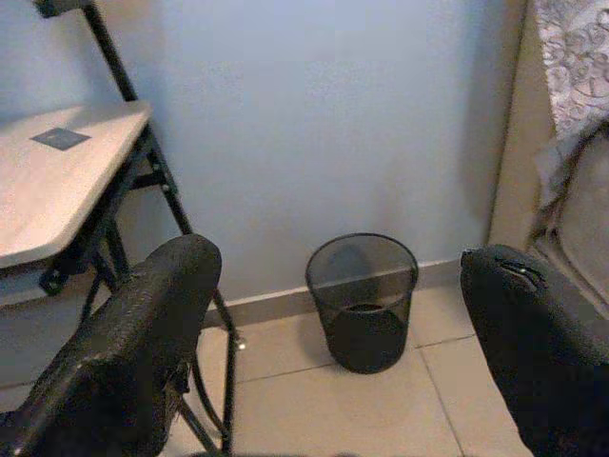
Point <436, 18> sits 29 in from the camera.
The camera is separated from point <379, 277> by 43 in.
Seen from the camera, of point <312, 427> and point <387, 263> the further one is point <387, 263>.
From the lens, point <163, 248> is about 4 in away.
